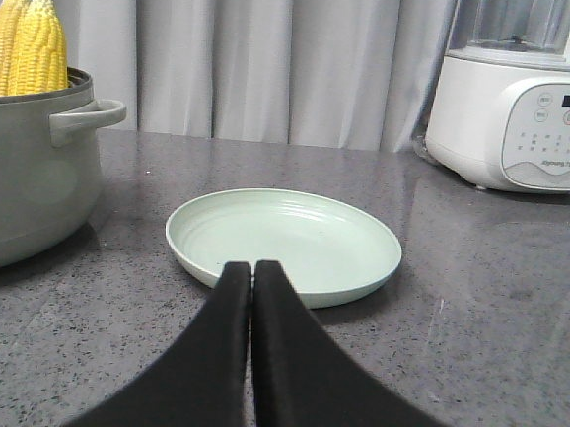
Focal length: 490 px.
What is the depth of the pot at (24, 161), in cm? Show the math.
Real span ≈ 12.0 cm
Edge pixels: (8, 97), (46, 248)
Span in the image = √((46 - 8)² + (248 - 97)²) = 156 px
Distance from the camera = focal length × real span / span in the image = 490 × 12.0 / 156 = 37.7 cm
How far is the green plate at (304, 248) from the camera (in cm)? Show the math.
Real span ≈ 19.4 cm
Edge pixels: (168, 220), (395, 268)
Span in the image = √((395 - 168)² + (268 - 220)²) = 232 px
Distance from the camera = focal length × real span / span in the image = 490 × 19.4 / 232 = 41.0 cm
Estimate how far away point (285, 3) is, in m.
0.75
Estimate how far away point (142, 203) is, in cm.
53.3
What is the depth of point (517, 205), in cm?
62.6
